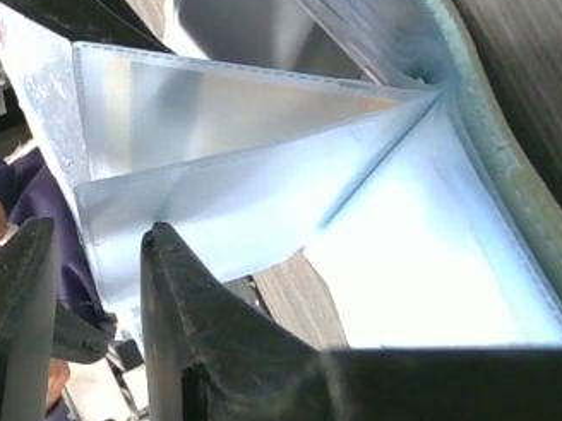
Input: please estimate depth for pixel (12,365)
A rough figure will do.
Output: 8 centimetres
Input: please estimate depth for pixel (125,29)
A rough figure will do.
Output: 15 centimetres
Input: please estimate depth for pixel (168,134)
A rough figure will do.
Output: 14 centimetres
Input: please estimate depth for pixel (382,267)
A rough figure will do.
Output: 18 centimetres
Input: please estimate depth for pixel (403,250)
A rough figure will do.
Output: 17 centimetres
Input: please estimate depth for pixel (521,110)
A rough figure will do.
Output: 13 centimetres
